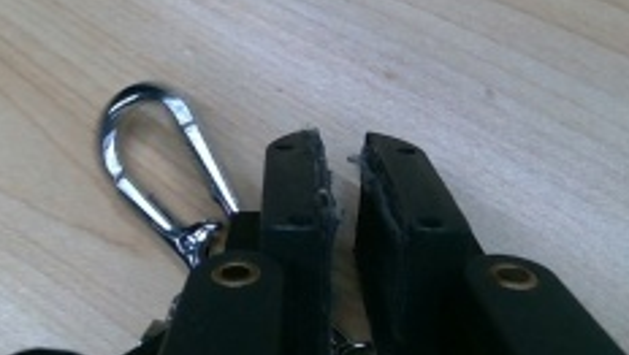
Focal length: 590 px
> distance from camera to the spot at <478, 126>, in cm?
11.9 centimetres or so.
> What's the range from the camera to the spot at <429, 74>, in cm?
12.2 centimetres, roughly.
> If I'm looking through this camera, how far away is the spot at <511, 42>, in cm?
About 12.4 centimetres.
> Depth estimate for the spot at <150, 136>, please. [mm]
119 millimetres or so.
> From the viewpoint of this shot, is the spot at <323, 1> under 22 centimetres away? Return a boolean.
True
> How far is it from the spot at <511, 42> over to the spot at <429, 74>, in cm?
It comes to 1.9 centimetres.
